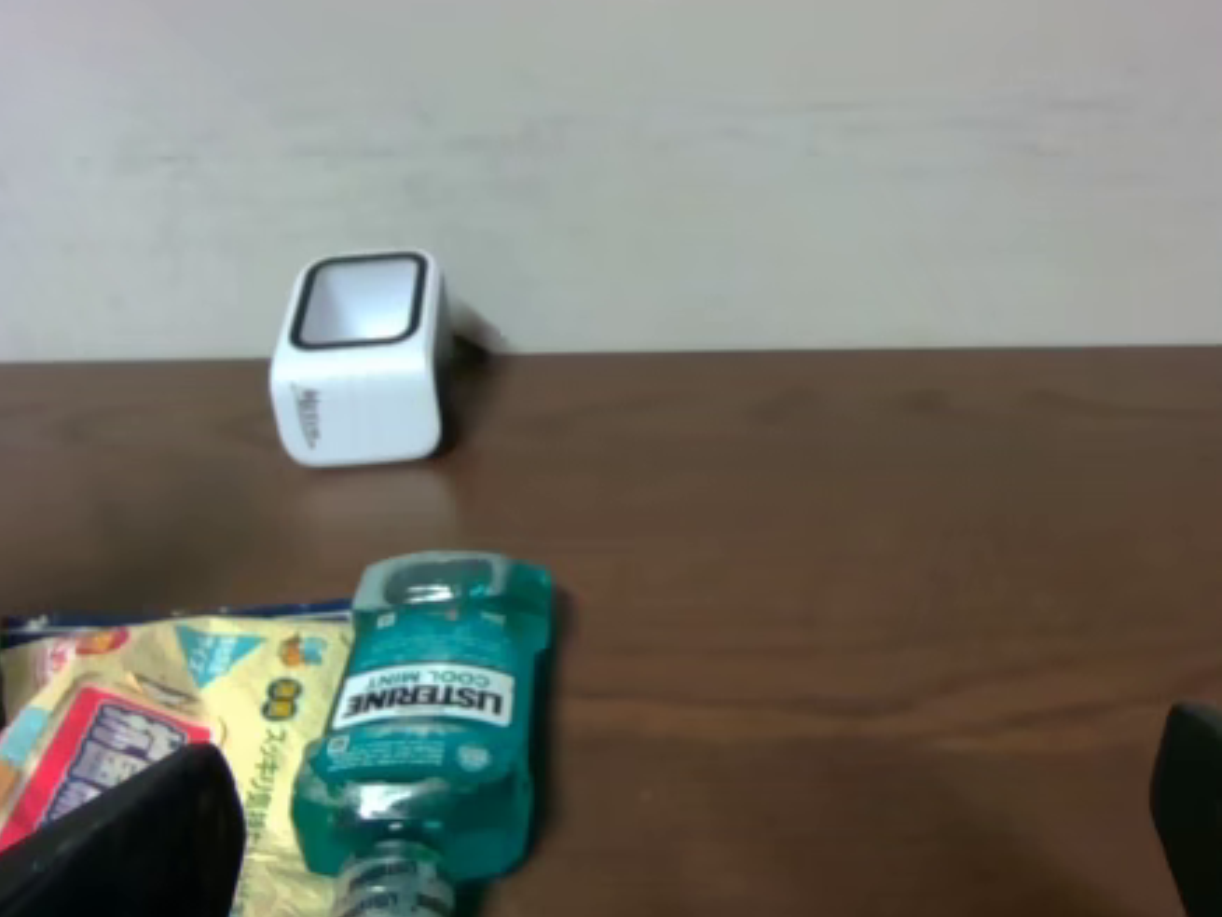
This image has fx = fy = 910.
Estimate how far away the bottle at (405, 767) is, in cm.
27.0
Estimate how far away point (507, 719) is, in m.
0.295
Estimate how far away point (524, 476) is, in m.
0.489
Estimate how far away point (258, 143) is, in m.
0.568
